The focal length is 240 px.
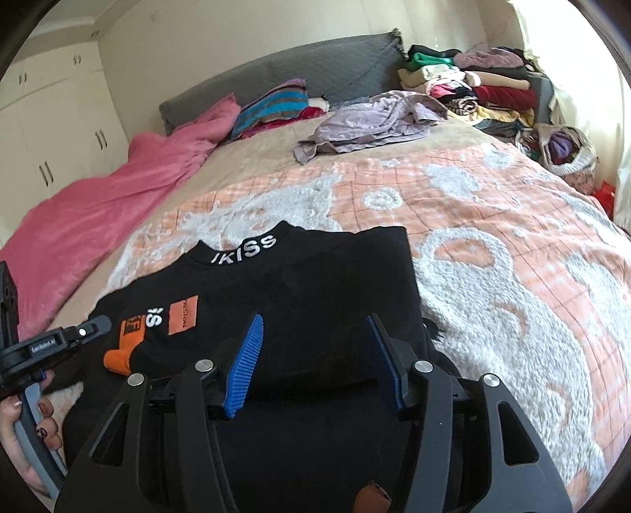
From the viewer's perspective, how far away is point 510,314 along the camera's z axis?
0.15m

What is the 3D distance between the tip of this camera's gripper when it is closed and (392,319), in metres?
0.08

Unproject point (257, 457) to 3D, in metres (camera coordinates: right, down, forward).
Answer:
(-0.037, 0.131, 0.117)

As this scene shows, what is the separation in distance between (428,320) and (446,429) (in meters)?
0.15

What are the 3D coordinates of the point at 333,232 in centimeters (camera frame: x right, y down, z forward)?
(2.4, -3.2, 29.0)

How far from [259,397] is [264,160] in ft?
2.48

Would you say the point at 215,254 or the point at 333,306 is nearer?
the point at 333,306

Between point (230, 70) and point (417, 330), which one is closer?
point (417, 330)

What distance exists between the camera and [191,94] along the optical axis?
5.130 feet

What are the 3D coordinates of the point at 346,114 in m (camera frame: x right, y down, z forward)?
(0.098, -0.431, 0.629)

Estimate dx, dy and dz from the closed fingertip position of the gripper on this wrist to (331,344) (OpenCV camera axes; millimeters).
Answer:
(13, 29, 48)

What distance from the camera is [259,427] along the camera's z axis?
0.14 m

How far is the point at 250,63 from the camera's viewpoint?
1.47 m

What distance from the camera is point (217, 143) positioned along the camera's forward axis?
4.797ft

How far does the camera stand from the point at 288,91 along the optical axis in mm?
1330

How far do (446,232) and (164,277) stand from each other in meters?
0.38

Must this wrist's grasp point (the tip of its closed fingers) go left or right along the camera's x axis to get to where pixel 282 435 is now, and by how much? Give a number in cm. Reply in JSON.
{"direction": "left", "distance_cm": 2.2}

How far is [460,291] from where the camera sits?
19.0 cm

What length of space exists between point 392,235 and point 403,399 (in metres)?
0.20

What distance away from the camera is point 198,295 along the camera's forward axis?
259 millimetres

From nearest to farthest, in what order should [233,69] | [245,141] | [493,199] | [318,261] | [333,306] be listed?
[333,306]
[318,261]
[493,199]
[245,141]
[233,69]

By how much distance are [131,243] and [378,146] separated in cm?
67.0

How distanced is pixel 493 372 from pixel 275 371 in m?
0.16

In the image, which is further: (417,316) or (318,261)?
(318,261)

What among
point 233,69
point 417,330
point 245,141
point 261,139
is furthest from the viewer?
point 233,69

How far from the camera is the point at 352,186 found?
0.40 metres

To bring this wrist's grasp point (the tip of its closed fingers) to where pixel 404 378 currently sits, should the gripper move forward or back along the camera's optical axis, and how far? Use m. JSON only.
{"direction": "back", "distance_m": 0.059}
